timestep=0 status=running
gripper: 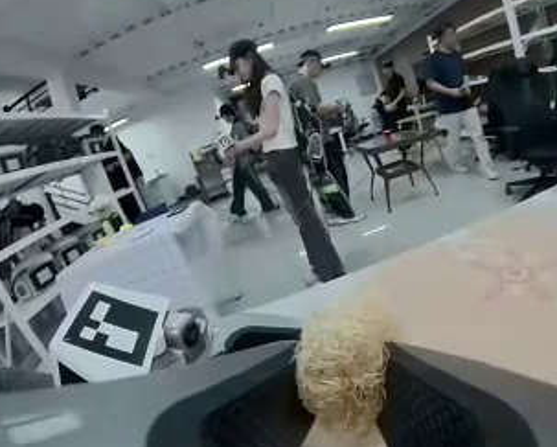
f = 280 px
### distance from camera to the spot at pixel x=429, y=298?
0.3 meters

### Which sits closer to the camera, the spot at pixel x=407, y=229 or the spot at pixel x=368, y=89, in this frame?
The spot at pixel x=407, y=229

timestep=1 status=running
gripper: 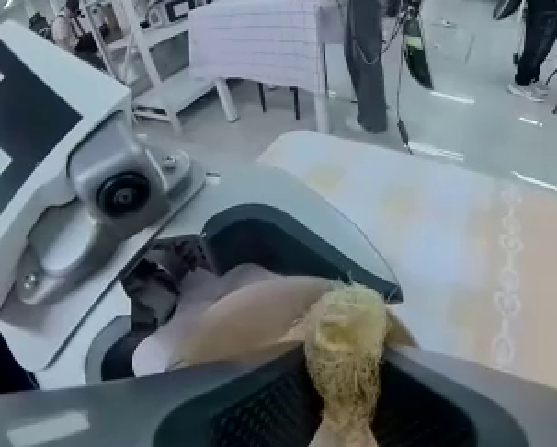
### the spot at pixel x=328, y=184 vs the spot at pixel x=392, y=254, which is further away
The spot at pixel x=328, y=184

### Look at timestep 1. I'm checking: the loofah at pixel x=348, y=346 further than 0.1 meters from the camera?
Nope

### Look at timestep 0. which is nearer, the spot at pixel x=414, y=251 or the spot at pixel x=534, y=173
The spot at pixel x=414, y=251

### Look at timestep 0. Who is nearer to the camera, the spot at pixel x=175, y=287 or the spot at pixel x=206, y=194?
The spot at pixel x=175, y=287

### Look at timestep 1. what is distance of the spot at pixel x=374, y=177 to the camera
0.2 meters

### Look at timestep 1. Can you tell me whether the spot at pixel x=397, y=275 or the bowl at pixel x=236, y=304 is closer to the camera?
The bowl at pixel x=236, y=304

